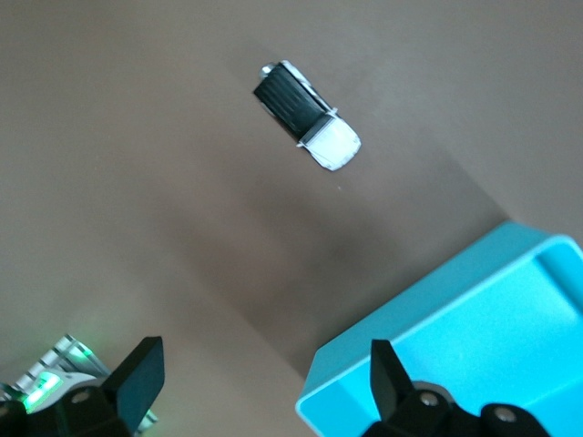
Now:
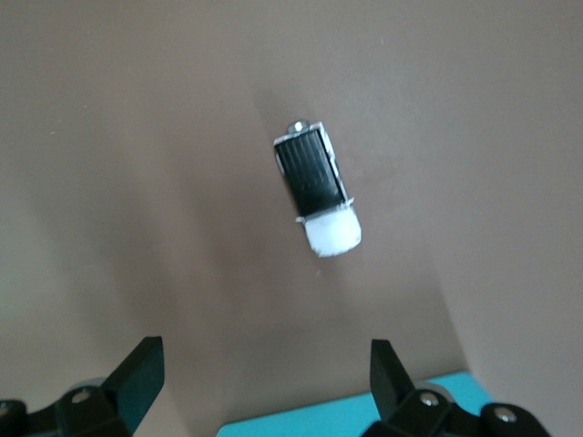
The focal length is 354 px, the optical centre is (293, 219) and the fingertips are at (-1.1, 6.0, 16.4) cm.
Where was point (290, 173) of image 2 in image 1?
[274, 109]
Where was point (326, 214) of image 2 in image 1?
[319, 130]
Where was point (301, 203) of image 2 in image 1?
[294, 129]
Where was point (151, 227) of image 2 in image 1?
[194, 208]
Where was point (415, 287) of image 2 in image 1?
[428, 164]
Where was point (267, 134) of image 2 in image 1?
[248, 90]
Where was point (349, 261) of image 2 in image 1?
[360, 165]
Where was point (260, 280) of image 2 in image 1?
[294, 213]
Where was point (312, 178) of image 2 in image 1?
[292, 103]
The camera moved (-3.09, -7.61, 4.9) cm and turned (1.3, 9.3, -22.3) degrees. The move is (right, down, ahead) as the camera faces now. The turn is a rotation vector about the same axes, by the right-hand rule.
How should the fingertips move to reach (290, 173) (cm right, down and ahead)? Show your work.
In image 1: (274, 109)
Lens distortion: small
With the camera's turn undone = (274, 109) rotated by (-1.3, -9.3, 22.3) degrees = (260, 106)
Parallax in y = 106 - 173 = -67 px
Pixels from centre = 106 - 219 = -113 px
Depth = (focal length * move down - pixels from centre * move ahead) / parallax = (354 * (-7.61) - (-113) * 4.9) / (-67) = (-2693.94 - (-553.7)) / (-67) = -2140.24 / (-67) = 31.9 cm
Right of the camera = (x - centre x) * depth / focal length = (290 - 293) * 31.9 / 354 = -0.3 cm
Down from the camera = (y - centre y) * depth / focal length = (173 - 219) * 31.9 / 354 = -4.1 cm
Offset = (right, down, depth) - fingertips = (-0.3, -4.1, 31.9) - (-1.1, 6.0, 16.4) = (0.8, -10.1, 15.5) cm
Would the fingertips close on that exact spot? no
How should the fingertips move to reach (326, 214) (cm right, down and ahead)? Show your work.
In image 1: (319, 130)
Lens distortion: small
With the camera's turn undone = (319, 130) rotated by (-1.3, -9.3, 22.3) degrees = (293, 144)
Parallax in y = 144 - 214 = -70 px
Pixels from centre = 144 - 219 = -75 px
Depth = (focal length * move down - pixels from centre * move ahead) / parallax = (354 * (-7.61) - (-75) * 4.9) / (-70) = (-2693.94 - (-367.5)) / (-70) = -2326.44 / (-70) = 33.2 cm
Right of the camera = (x - centre x) * depth / focal length = (326 - 293) * 33.2 / 354 = 3.1 cm
Down from the camera = (y - centre y) * depth / focal length = (214 - 219) * 33.2 / 354 = -0.5 cm
Offset = (right, down, depth) - fingertips = (3.1, -0.5, 33.2) - (-1.1, 6.0, 16.4) = (4.2, -6.5, 16.8) cm
Would the fingertips close on that exact spot? no
